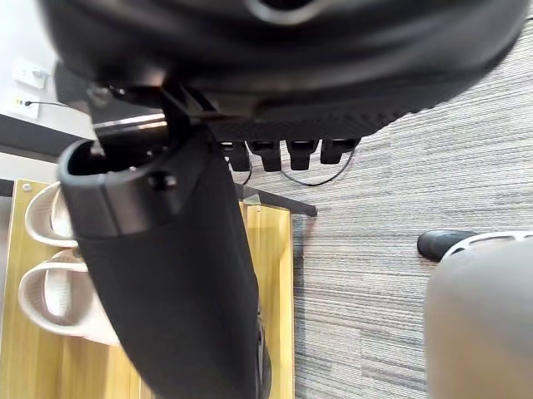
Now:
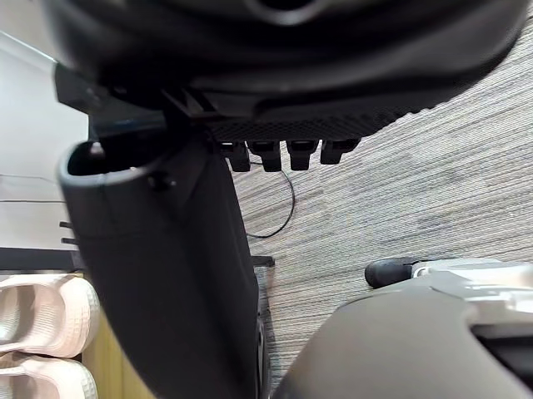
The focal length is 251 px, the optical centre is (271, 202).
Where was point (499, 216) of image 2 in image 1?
out of view
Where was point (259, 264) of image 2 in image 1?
[299, 211]
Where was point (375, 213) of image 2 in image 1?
[447, 178]
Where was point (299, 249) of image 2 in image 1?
[347, 204]
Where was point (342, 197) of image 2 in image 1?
[412, 154]
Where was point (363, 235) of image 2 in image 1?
[426, 201]
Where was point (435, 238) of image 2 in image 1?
[510, 218]
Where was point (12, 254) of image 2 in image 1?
hidden
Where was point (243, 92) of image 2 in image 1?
on the gripper
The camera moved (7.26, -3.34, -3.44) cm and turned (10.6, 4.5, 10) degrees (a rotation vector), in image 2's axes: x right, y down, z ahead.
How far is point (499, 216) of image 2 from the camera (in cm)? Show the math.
In image 1: out of view, so can't triangulate
Estimated depth ≈ 47.1 cm
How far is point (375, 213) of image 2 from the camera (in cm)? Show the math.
In image 1: (447, 178)
Lens distortion: small
With the camera's turn undone = (447, 178) rotated by (-10.6, -4.5, -10) degrees = (415, 198)
Shift in x = 415 - 375 = 40 px
Pixels from centre = 415 - 271 = 144 px
Depth = (focal length * move right - pixels from centre * move ahead) / shift = (251 * 7.26 - 144 * (-3.44)) / 40 = (1822.26 - (-495.36)) / 40 = 2317.62 / 40 = 57.9 cm
